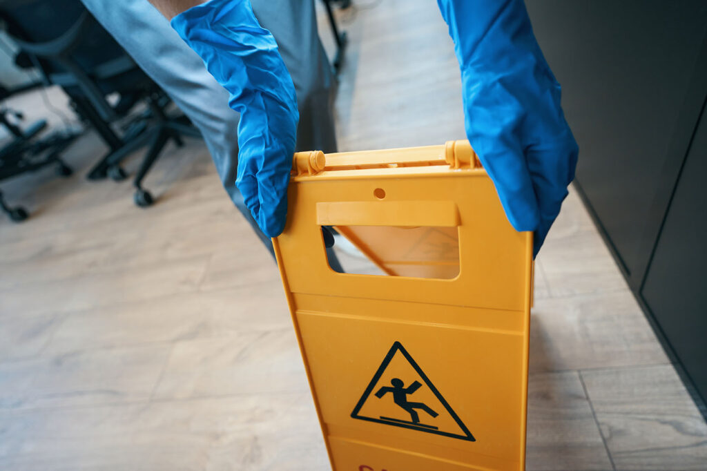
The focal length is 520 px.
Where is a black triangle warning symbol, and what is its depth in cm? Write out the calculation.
Location: (408, 400)
Opposite edges: (373, 378), (474, 440)
Size in pixels = √((474 - 373)² + (440 - 378)²) = 119 px
Actual size ≈ 12.8 cm
Distance = focal length · actual size / size in pixels = 520 · 12.8 / 119 = 55.9 cm
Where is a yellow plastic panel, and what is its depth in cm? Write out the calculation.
Location: (409, 320)
Opposite edges: (378, 152), (443, 469)
Size in pixels = √((443 - 378)² + (469 - 152)²) = 324 px
Actual size ≈ 32.6 cm
Distance = focal length · actual size / size in pixels = 520 · 32.6 / 324 = 52.3 cm
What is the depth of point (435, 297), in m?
0.495
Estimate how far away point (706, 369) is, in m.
0.607
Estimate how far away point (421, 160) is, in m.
0.469
